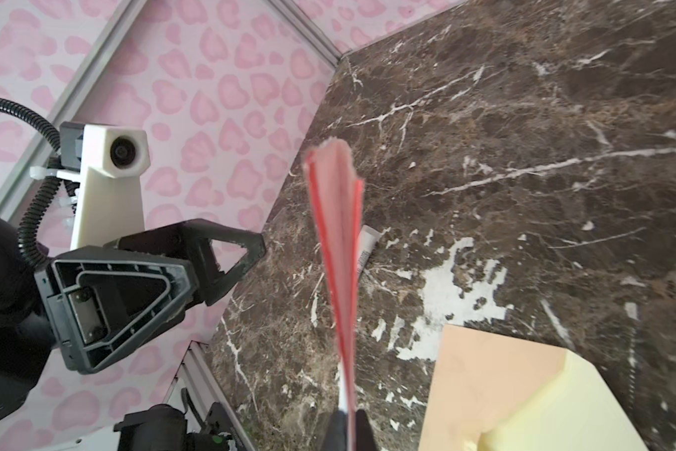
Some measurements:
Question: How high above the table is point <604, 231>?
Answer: Its height is 0 mm.

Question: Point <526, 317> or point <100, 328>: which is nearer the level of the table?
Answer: It's point <526, 317>.

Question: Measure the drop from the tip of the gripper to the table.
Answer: The drop is 231 mm.

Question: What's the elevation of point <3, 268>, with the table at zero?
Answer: Its height is 322 mm.

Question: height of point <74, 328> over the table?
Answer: Its height is 278 mm.

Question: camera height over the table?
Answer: It's 306 mm up.

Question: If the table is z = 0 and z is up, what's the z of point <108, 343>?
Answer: Its height is 262 mm.

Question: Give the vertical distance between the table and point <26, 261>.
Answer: It's 314 mm up.

